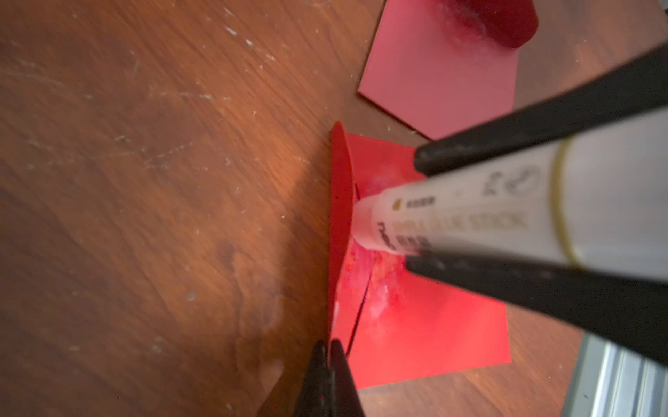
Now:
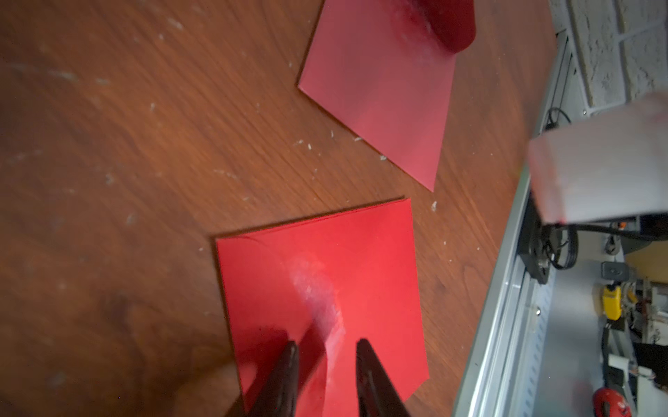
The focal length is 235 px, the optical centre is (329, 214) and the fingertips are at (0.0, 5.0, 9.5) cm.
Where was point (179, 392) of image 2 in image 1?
[263, 328]
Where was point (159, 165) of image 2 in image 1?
[257, 153]
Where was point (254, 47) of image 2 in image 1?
[323, 66]
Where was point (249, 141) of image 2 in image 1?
[320, 135]
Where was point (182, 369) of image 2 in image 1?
[267, 312]
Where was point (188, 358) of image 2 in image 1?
[271, 304]
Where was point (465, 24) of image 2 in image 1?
[525, 19]
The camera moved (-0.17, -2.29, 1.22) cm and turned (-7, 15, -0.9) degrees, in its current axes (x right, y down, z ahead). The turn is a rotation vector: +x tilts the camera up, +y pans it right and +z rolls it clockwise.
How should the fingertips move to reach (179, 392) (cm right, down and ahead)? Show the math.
Match in image 1: (263, 328)
Lens distortion: small
With the camera's turn undone = (263, 328) rotated by (7, -15, 0.9) degrees = (194, 303)
Parallax in y = 303 - 392 = -89 px
Pixels from centre = 303 - 214 = 89 px
Depth = (focal length × move down - pixels from centre × move ahead) / parallax = (235 × (-2.29) - 89 × 1.22) / (-89) = (-538.15 - 108.58) / (-89) = -646.73 / (-89) = 7.3 cm
Right of the camera ≈ -4.7 cm
Down from the camera ≈ 5.2 cm
Offset = (right, down, depth) - fingertips = (-4.7, 5.2, 7.3) - (0.0, 5.0, 9.5) = (-4.7, 0.2, -2.2) cm
Between the fingers? maybe
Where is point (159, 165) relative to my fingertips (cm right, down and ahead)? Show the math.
Match in image 1: (257, 153)
Lens distortion: small
With the camera's turn undone = (257, 153) rotated by (7, -15, 0.9) degrees = (178, 109)
Parallax in y = 109 - 165 = -56 px
Pixels from centre = 109 - 214 = -105 px
Depth = (focal length × move down - pixels from centre × move ahead) / parallax = (235 × (-2.29) - (-105) × 1.22) / (-56) = (-538.15 - (-128.1)) / (-56) = -410.05 / (-56) = 7.3 cm
Right of the camera = (x - centre x) × depth / focal length = (159 - 329) × 7.3 / 235 = -5.3 cm
Down from the camera = (y - centre y) × depth / focal length = (165 - 214) × 7.3 / 235 = -1.5 cm
Offset = (right, down, depth) - fingertips = (-5.3, -1.5, 7.3) - (0.0, 5.0, 9.5) = (-5.3, -6.5, -2.2) cm
Between the fingers? no
